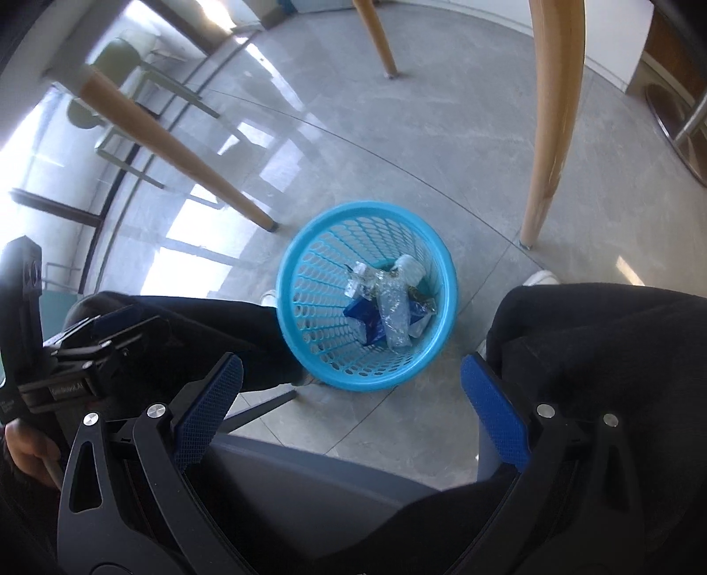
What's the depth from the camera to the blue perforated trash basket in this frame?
392 millimetres
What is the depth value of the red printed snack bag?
red printed snack bag not found
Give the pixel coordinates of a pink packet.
not in view
